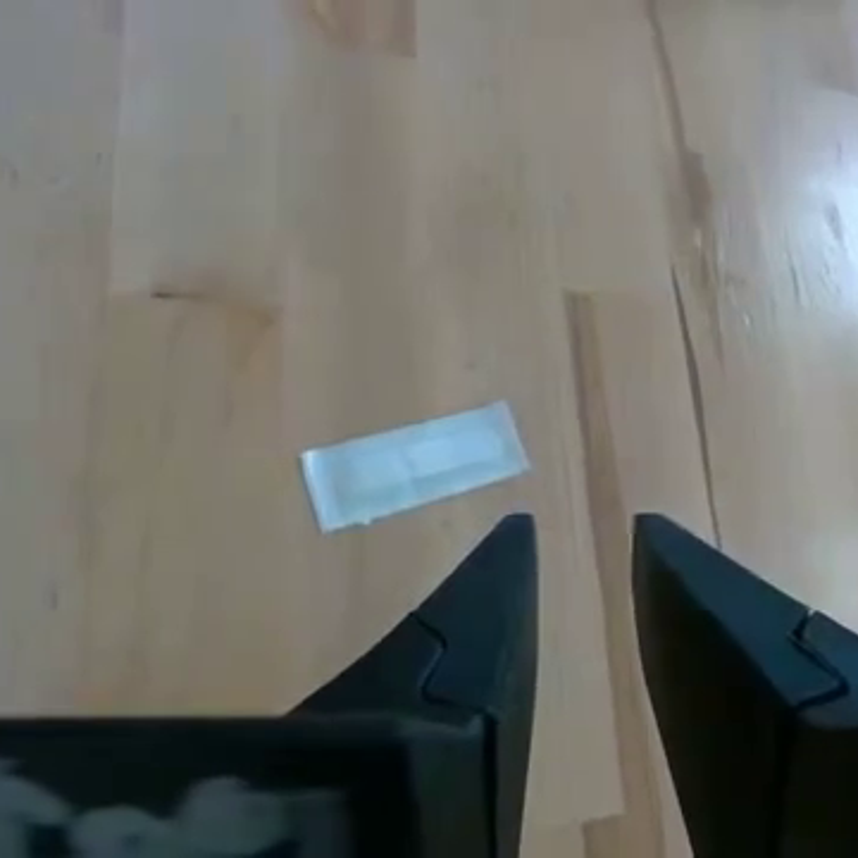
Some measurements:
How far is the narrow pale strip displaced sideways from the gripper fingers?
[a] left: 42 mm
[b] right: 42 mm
[a]
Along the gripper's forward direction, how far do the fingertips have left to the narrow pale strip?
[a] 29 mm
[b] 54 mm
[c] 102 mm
[c]
